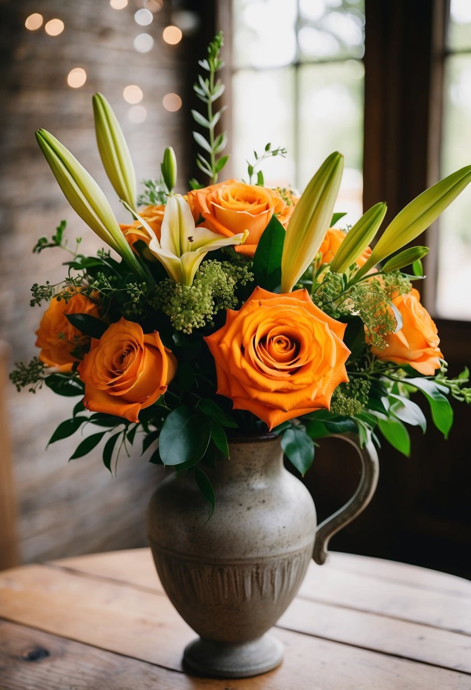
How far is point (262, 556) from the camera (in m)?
0.90
